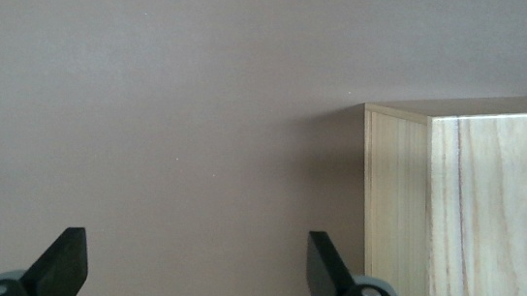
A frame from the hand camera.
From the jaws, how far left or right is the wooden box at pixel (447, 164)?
Right: 255 millimeters

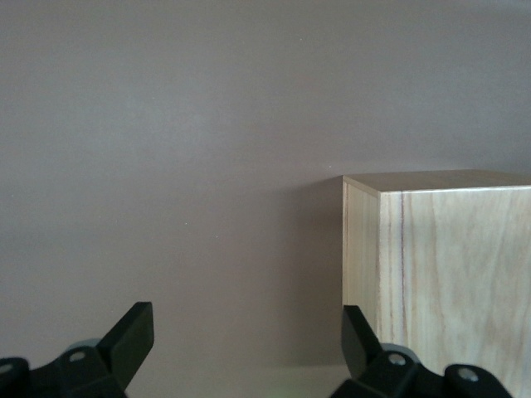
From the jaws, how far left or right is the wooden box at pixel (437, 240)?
Right: 234 millimeters

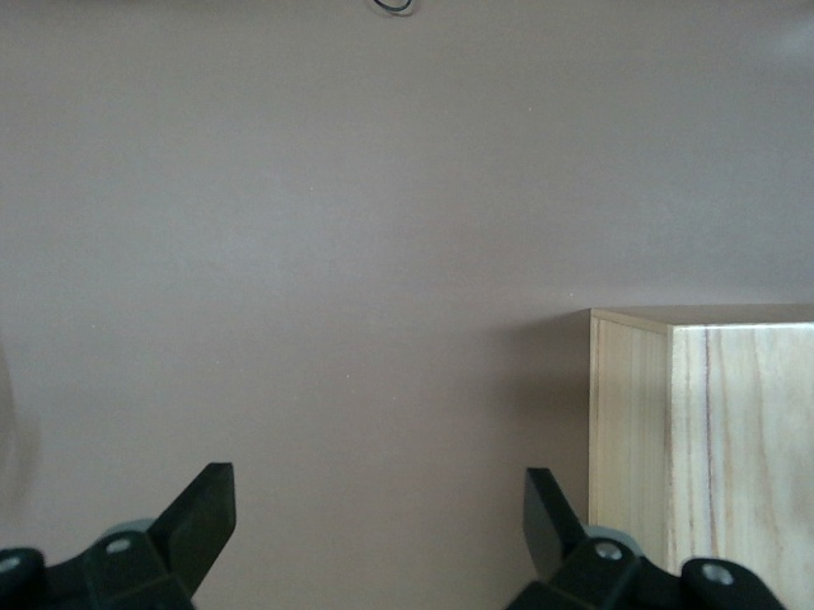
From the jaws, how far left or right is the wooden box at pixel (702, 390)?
Right: 257 millimeters

